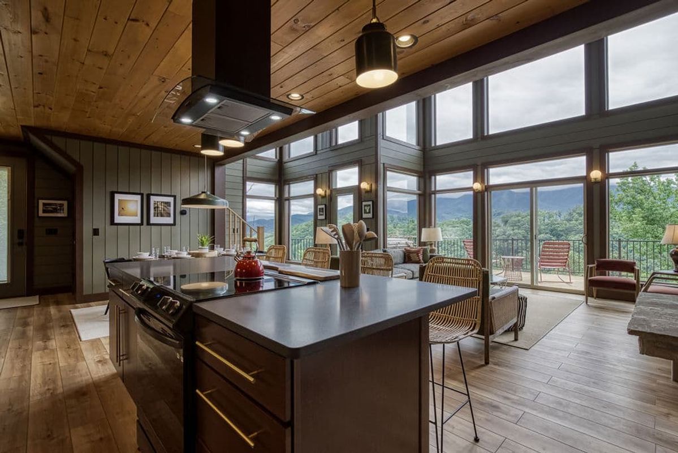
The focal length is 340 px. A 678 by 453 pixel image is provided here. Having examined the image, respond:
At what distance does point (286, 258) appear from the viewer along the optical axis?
9312mm

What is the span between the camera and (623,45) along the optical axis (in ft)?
19.0

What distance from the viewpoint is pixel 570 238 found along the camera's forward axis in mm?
6328

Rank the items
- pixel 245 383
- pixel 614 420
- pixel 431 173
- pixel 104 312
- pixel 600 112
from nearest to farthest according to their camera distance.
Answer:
pixel 245 383 < pixel 614 420 < pixel 104 312 < pixel 600 112 < pixel 431 173

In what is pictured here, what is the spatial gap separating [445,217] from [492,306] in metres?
5.25

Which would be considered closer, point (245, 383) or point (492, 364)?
point (245, 383)

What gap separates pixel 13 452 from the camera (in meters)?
1.88

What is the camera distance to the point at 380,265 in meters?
2.51

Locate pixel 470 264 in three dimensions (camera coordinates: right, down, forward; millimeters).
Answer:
(870, 252, 2217)

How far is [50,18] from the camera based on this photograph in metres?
2.30

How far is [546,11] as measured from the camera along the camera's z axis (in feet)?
7.06

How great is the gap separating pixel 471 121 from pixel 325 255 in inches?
243

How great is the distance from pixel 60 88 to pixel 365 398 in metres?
4.25

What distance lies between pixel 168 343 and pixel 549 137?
23.6 feet

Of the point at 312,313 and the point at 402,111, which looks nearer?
the point at 312,313

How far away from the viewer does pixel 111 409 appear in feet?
7.62

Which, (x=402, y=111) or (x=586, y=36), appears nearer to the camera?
(x=586, y=36)

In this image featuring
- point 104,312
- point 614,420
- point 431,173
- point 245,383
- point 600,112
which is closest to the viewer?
point 245,383

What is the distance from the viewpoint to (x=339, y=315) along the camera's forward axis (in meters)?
1.16

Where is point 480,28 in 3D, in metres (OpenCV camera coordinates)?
(0.99, -1.38, 2.34)

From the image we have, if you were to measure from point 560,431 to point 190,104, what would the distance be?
282 centimetres

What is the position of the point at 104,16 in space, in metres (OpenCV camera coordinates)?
(-1.59, -1.42, 2.27)

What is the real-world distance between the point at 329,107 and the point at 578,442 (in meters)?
3.64
